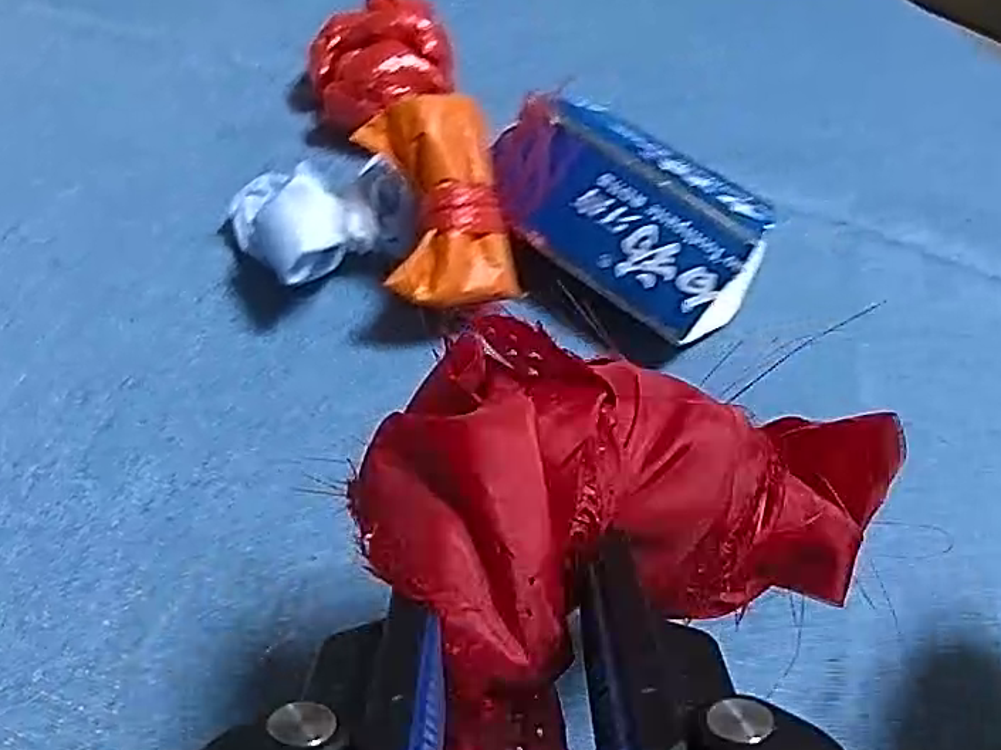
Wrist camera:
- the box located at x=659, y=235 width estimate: 5.4 cm
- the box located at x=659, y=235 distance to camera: 26.4 cm
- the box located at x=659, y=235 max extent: 9.3 cm
